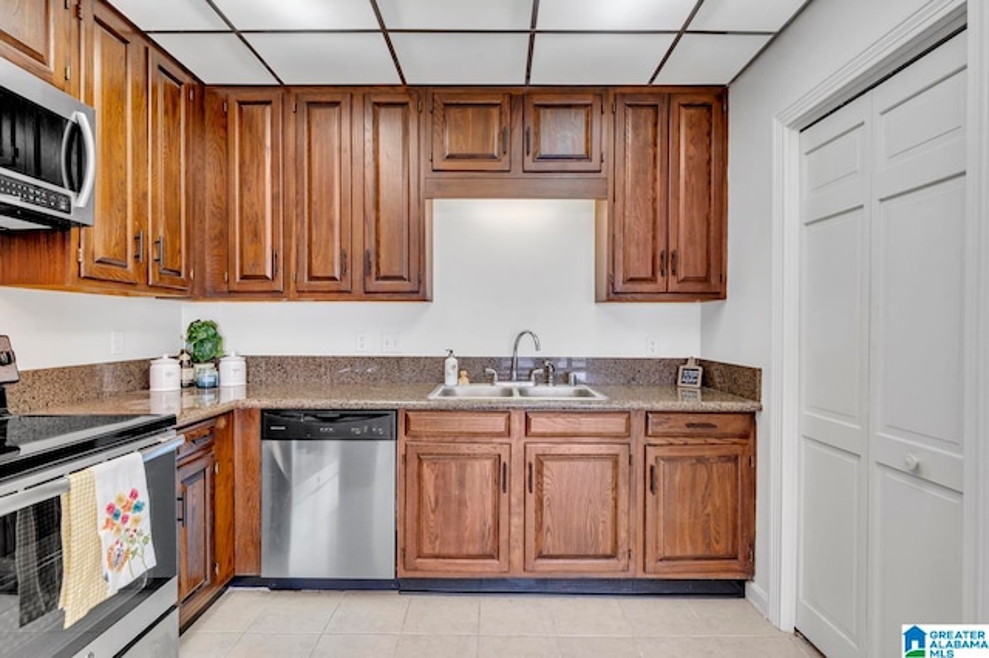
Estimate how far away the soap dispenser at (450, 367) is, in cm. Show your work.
Opposite edges: (451, 349), (451, 386)
True size ≈ 19.5 cm
Size in the image = 386 - 349 = 37 px
Focal length ≈ 560 px
Depth = focal length · true size / size in the image = 560 · 19.5 / 37 = 295.1 cm
